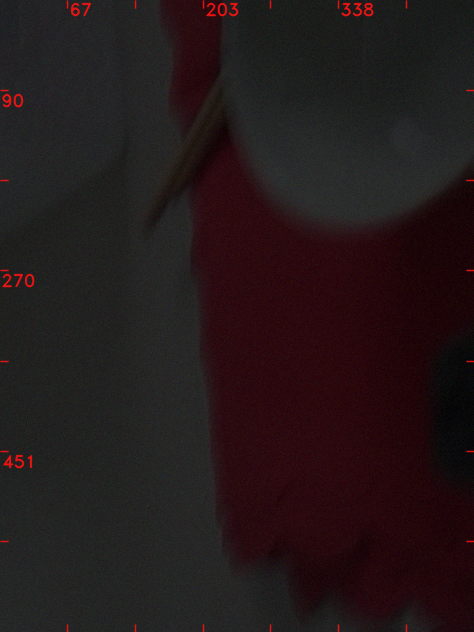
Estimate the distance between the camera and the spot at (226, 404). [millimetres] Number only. 430
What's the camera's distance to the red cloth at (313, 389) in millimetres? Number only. 392
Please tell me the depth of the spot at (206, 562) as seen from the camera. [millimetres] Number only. 453
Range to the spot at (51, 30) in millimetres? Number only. 494
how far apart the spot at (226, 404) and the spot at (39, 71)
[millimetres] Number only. 167
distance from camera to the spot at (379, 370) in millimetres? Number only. 367
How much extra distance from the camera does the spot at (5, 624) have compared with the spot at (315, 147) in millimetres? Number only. 248
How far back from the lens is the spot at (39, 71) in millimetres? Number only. 485
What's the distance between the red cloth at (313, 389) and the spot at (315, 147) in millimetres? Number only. 86
